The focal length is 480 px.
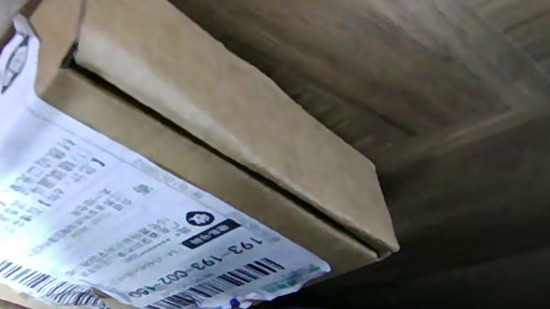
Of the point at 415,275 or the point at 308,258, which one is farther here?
the point at 415,275

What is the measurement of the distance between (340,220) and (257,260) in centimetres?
2.1

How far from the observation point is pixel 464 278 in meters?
0.209

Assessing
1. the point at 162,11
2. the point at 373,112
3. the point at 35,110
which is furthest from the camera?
the point at 373,112

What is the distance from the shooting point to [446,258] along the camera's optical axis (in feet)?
0.646

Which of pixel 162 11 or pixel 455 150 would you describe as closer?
pixel 162 11

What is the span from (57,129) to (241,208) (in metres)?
0.039

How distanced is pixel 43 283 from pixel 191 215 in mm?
48

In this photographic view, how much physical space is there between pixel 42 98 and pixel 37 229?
36 mm

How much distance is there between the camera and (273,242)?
0.106 metres

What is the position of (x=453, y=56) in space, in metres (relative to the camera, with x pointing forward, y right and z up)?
(0.127, 0.043, 0.024)

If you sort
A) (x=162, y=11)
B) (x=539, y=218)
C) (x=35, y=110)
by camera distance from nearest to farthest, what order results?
1. (x=35, y=110)
2. (x=162, y=11)
3. (x=539, y=218)

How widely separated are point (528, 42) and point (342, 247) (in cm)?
6.7

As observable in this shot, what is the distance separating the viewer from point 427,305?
0.225m

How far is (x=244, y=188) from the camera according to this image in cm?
9.4

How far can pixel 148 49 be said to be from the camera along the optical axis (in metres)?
0.082

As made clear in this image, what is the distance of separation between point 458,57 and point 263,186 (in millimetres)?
64

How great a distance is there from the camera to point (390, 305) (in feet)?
0.738

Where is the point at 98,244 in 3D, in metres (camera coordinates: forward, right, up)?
(0.102, -0.040, -0.020)

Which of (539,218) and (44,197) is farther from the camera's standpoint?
(539,218)

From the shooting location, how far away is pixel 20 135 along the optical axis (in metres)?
0.077

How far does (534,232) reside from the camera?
18.5cm

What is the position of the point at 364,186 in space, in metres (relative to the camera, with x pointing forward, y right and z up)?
(0.128, 0.022, -0.009)
